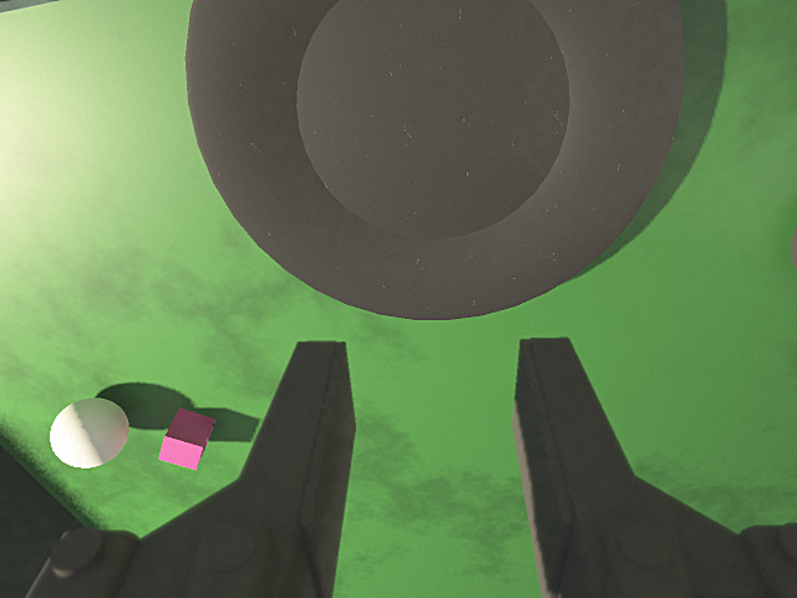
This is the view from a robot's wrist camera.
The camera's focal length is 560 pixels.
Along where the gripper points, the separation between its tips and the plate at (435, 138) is 229 mm.
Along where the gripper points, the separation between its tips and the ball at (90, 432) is 199 mm.
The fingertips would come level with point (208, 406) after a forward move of 238 mm.
